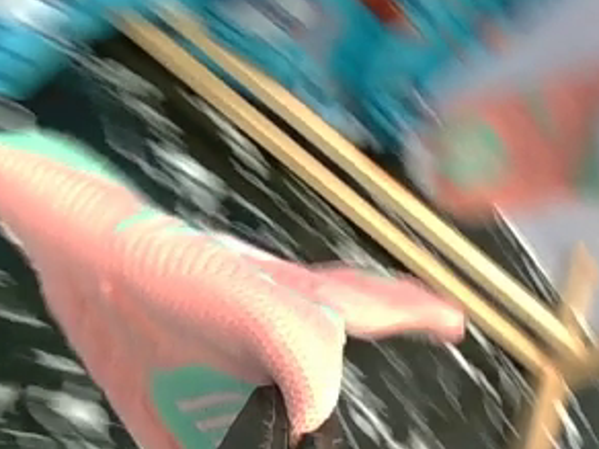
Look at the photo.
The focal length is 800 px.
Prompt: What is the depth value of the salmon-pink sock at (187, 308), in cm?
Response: approx. 14.1 centimeters

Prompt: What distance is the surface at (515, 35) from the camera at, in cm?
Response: approx. 71.7 centimeters

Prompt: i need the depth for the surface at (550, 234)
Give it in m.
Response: approx. 0.738 meters

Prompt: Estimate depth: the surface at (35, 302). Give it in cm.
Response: approx. 44.9 centimeters

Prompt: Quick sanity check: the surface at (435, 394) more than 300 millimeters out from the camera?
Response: yes

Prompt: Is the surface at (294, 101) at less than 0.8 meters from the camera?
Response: yes

